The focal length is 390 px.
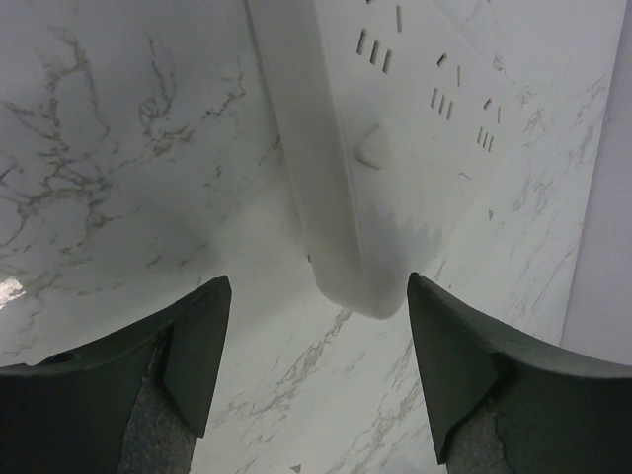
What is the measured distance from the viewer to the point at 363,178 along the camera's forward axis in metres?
0.129

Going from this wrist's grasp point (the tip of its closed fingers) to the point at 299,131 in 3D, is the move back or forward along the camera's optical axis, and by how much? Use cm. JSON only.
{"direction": "back", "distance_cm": 1.9}

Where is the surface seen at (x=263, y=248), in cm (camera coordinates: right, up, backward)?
(-2.5, -0.4, -16.9)

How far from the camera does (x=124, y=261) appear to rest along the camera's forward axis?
13.3 cm

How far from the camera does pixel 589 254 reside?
1.546 ft

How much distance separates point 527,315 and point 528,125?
267mm

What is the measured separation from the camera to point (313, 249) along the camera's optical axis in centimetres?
15.5

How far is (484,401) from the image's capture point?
0.258 feet

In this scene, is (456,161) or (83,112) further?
(456,161)

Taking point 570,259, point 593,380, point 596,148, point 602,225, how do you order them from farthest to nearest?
point 570,259 → point 602,225 → point 596,148 → point 593,380

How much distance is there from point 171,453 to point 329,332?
0.448 feet

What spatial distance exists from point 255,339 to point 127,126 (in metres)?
0.112

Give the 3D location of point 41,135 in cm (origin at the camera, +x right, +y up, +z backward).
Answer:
(-7.7, 2.8, -10.5)

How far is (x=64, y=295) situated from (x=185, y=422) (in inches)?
2.42

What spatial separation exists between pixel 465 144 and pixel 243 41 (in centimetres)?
9.9

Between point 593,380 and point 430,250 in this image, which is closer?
point 593,380

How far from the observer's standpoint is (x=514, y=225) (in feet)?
1.066

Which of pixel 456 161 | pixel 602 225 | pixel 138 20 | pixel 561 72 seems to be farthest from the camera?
pixel 602 225

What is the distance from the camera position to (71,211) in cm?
11.7

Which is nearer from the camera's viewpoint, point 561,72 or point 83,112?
point 83,112

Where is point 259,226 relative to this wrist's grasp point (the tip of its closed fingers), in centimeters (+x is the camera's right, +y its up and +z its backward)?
(-2.4, 2.4, -1.3)

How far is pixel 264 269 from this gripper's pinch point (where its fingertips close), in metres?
0.035

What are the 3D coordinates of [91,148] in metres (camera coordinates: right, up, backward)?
(-0.068, 0.027, -0.113)

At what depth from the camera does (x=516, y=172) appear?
0.946 ft

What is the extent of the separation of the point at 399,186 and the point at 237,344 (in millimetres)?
105

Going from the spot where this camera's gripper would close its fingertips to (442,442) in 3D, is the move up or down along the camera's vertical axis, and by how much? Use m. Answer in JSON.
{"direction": "down", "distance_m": 0.038}

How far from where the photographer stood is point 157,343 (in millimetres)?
86
